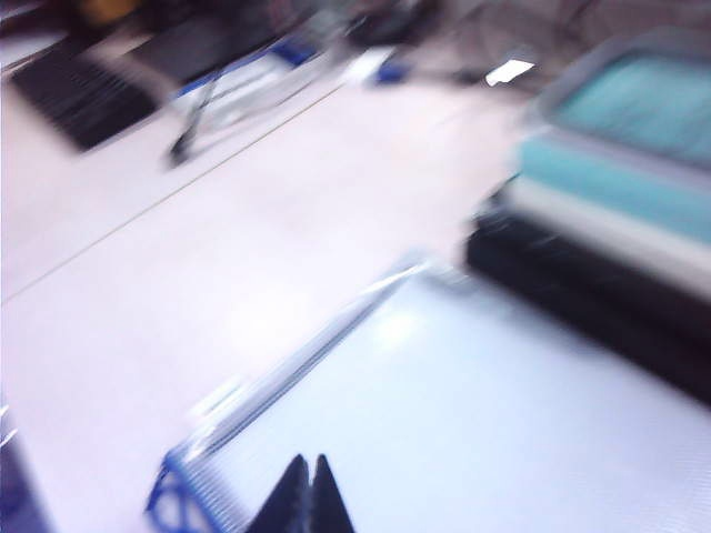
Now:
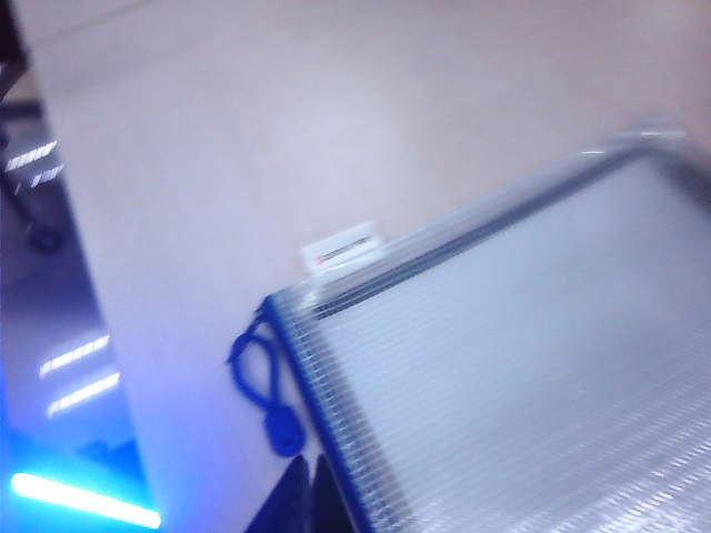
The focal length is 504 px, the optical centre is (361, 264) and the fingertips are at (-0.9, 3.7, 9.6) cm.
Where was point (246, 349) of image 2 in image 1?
[160, 499]
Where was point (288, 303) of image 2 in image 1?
[184, 452]
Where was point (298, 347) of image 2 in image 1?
[195, 482]
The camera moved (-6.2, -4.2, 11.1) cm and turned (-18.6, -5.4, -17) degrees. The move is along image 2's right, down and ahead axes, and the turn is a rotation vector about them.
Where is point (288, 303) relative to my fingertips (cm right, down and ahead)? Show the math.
Match in image 1: (184, 452)
Lens distortion: small
Corrected for the turn = (184, 452) rotated by (18.6, 5.4, 17) degrees = (222, 232)
Parallax in y = 232 - 303 = -71 px
Pixels from centre = 232 - 264 = -32 px
Depth = (focal length * move down - pixels from centre * move ahead) / parallax = (504 * (-4.2) - (-32) * 11.1) / (-71) = (-2116.8 - (-355.2)) / (-71) = -1761.6 / (-71) = 24.8 cm
Right of the camera = (x - centre x) * depth / focal length = (288 - 361) * 24.8 / 504 = -3.6 cm
Down from the camera = (y - centre y) * depth / focal length = (303 - 264) * 24.8 / 504 = 1.9 cm
Offset = (right, down, depth) - fingertips = (-3.6, 1.9, 24.8) - (-0.9, 3.7, 9.6) = (-2.7, -1.8, 15.2) cm
Is that point where the fingertips would close? no
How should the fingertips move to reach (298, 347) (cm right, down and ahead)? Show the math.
Match in image 1: (195, 482)
Lens distortion: small
Corrected for the turn = (195, 482) rotated by (18.6, 5.4, 17) degrees = (227, 260)
Parallax in y = 260 - 347 = -87 px
Pixels from centre = 260 - 264 = -4 px
Depth = (focal length * move down - pixels from centre * move ahead) / parallax = (504 * (-4.2) - (-4) * 11.1) / (-87) = (-2116.8 - (-44.4)) / (-87) = -2072.4 / (-87) = 23.8 cm
Right of the camera = (x - centre x) * depth / focal length = (298 - 361) * 23.8 / 504 = -3.0 cm
Down from the camera = (y - centre y) * depth / focal length = (347 - 264) * 23.8 / 504 = 3.9 cm
Offset = (right, down, depth) - fingertips = (-3.0, 3.9, 23.8) - (-0.9, 3.7, 9.6) = (-2.1, 0.2, 14.2) cm
Is that point where the fingertips would close? no
